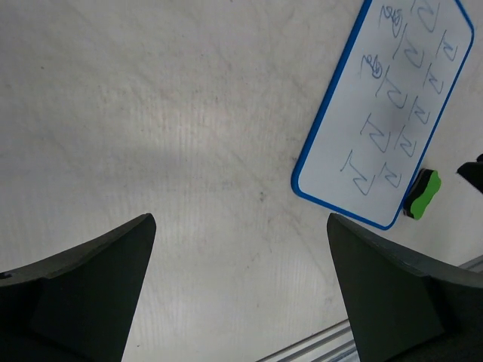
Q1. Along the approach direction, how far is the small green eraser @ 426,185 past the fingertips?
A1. 6.8 in

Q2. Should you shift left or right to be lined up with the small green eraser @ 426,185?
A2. Right

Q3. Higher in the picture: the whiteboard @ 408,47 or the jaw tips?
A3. The whiteboard @ 408,47

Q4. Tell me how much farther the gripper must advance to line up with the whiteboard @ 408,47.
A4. 10.2 in

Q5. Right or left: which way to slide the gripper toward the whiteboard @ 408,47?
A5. Right

